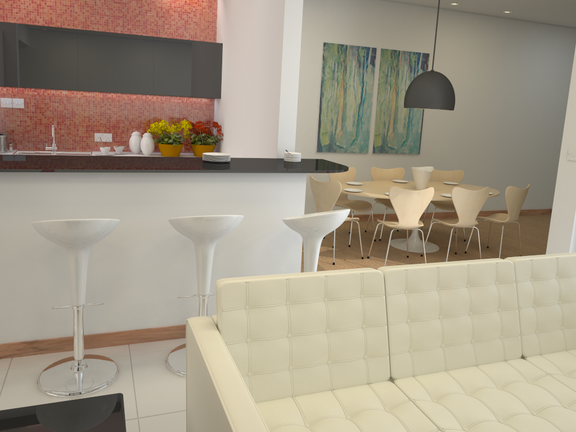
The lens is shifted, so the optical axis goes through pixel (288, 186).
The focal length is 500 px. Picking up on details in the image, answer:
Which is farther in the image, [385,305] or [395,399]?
[385,305]

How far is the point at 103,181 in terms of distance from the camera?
3154 millimetres

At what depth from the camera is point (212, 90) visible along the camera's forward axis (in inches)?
238

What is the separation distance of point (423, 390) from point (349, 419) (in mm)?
416

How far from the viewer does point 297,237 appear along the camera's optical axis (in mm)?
3703

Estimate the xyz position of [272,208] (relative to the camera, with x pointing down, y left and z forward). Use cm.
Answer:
(16, 11, 359)

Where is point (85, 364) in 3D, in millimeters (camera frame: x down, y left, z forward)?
(1055, 1201, 2949)

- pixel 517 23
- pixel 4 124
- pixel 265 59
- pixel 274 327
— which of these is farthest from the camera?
pixel 517 23

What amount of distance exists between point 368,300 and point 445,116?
6042 millimetres

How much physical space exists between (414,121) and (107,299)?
5514 mm

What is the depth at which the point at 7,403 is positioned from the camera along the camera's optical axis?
267cm

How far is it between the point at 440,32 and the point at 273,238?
5.23 metres

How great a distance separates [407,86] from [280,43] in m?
3.76

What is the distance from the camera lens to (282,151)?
13.8ft

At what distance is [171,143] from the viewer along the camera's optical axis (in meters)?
5.88

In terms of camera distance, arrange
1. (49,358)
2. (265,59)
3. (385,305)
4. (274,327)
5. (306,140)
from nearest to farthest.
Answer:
(274,327), (385,305), (49,358), (265,59), (306,140)

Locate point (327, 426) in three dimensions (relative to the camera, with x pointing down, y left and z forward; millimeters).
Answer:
(927, -153, 1924)

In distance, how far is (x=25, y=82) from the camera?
210 inches

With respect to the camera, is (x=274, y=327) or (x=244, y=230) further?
(x=244, y=230)

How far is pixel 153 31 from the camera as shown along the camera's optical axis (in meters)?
6.02

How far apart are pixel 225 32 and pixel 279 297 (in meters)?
4.44

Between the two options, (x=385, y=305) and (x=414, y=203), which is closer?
(x=385, y=305)

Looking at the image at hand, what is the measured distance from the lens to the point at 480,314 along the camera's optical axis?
249 cm
